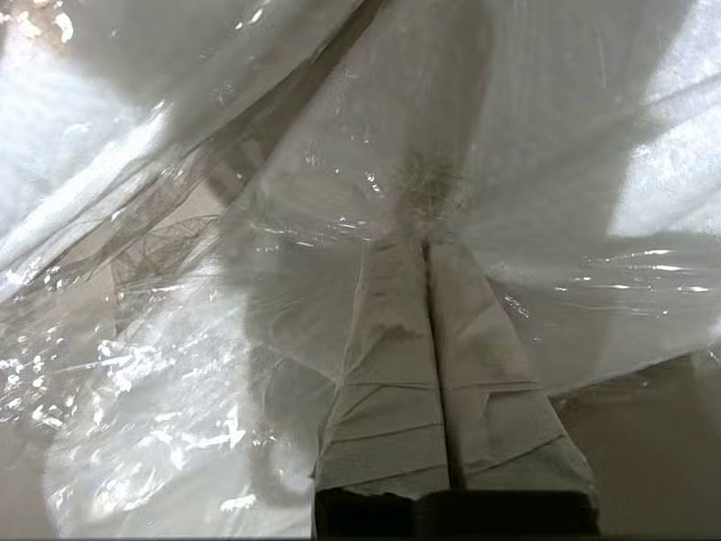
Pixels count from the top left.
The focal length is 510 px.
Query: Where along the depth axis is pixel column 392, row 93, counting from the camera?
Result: 14.8 cm.
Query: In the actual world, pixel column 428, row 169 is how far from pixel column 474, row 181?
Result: 1.4 cm.
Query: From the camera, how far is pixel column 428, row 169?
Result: 15.3 cm.
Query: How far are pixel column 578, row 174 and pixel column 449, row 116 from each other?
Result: 4.6 cm.
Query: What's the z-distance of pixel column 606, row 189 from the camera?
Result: 15.5 cm.
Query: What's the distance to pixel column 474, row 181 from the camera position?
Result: 15.3 cm.
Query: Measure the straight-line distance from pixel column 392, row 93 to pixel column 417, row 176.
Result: 2.5 cm.
